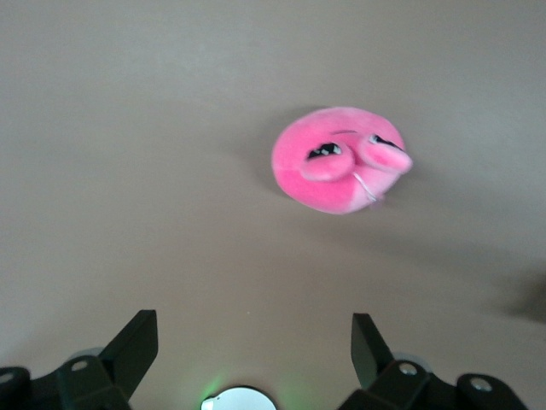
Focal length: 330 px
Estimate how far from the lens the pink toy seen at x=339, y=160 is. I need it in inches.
14.4 inches

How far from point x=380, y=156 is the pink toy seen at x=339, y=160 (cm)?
4.9 centimeters

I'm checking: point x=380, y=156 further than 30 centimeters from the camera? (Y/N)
Y

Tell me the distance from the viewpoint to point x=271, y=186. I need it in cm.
55.9 centimeters

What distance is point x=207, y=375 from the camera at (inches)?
26.5 inches

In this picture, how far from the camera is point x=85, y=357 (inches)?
4.3 inches

